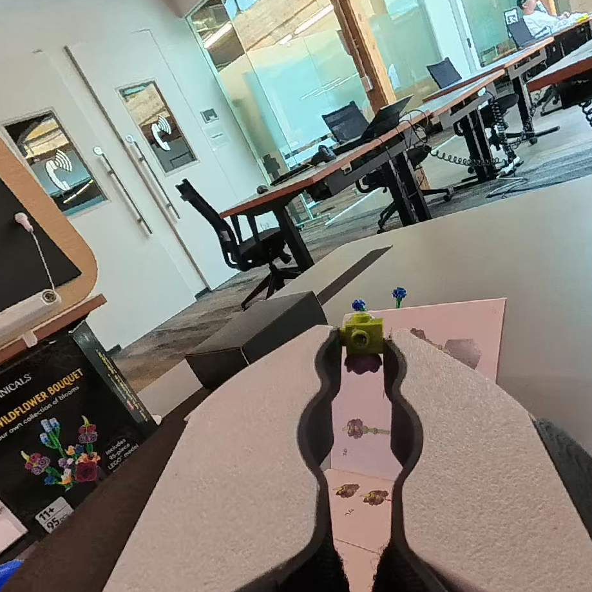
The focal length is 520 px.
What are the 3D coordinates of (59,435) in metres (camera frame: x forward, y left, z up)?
(0.431, 0.184, -0.115)

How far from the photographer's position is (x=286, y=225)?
2865 mm

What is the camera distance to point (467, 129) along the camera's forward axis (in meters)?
4.240

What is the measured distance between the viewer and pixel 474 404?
0.093 metres

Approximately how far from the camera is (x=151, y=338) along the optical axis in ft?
16.068

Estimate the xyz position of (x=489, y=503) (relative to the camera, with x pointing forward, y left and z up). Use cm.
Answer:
(7.0, -2.9, -3.1)

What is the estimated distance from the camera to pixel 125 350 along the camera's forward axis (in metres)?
4.968

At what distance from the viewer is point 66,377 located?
0.442 meters

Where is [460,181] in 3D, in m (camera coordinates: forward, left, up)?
(4.568, -1.474, 0.966)

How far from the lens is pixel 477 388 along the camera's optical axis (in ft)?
0.320

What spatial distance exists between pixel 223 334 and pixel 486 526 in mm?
524

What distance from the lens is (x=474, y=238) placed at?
2.152 feet

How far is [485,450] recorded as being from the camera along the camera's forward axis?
81 mm
